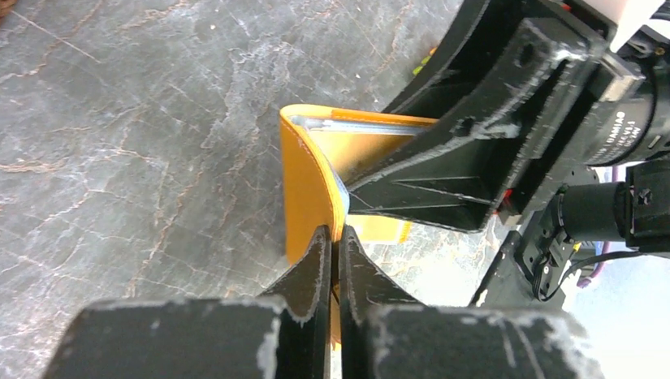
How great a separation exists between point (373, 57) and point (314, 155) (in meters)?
0.18

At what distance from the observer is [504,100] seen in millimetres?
124

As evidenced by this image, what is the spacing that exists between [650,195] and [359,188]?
296 millimetres

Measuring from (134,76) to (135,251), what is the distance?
96 mm

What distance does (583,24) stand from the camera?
0.369 ft

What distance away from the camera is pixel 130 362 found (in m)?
0.03

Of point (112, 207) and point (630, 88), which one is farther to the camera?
point (112, 207)

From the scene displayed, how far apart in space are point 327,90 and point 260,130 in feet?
0.21

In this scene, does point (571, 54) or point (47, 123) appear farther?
point (47, 123)

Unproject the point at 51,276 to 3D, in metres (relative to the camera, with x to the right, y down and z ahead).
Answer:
(-0.135, 0.041, 0.168)

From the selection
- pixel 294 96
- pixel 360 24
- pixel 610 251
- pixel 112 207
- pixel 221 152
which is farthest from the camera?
pixel 610 251

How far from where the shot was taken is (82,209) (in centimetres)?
17.7

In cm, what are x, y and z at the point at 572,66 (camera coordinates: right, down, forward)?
(7.5, -3.9, 10.8)

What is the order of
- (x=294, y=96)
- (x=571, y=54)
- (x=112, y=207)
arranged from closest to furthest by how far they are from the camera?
(x=571, y=54) < (x=112, y=207) < (x=294, y=96)

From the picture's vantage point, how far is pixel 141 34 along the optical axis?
0.20 metres

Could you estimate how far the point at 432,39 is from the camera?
0.32 metres

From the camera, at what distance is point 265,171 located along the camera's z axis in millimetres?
228

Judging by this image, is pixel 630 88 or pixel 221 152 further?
pixel 221 152

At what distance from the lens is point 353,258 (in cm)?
10.3

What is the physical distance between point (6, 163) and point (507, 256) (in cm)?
38.1

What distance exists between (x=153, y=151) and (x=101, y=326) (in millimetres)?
184

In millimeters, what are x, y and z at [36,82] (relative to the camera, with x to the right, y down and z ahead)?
(-146, -52, 172)

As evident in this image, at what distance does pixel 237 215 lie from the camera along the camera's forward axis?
0.708 ft
